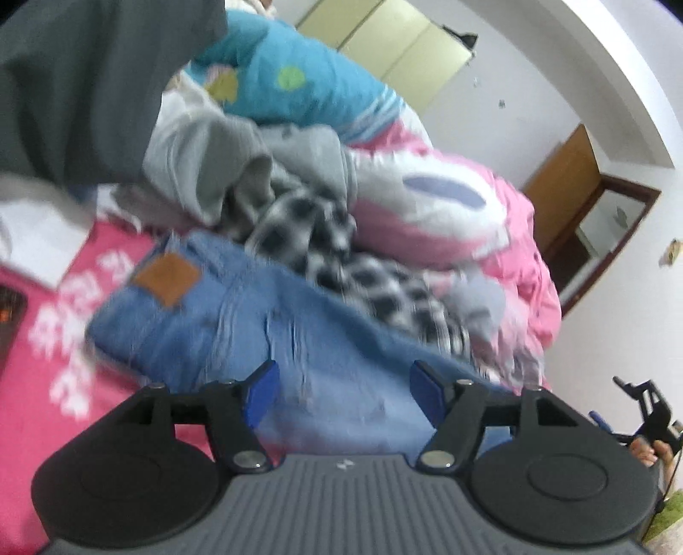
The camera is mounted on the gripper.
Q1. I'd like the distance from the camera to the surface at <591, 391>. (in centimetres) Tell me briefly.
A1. 139.9 cm or so.

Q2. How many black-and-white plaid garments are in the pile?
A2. One.

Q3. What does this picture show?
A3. A black gripper with blue-tipped fingers is in front of a pile of clothes and bedding on a pink patterned surface in a room.

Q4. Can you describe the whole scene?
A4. A heap of clothes and bedding, including blue denim, plaid fabric, grey fabric and pink and blue bedding, lies on a pink surface with a white pattern. A black gripper reaches in from the bottom, and at the right edge a hand is holding a similar-looking black device. Behind the pile are pale walls, a brown wooden door frame and light yellowish cabinet panels near the ceiling.

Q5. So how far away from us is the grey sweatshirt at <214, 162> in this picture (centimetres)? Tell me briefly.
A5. Its depth is about 27.8 cm.

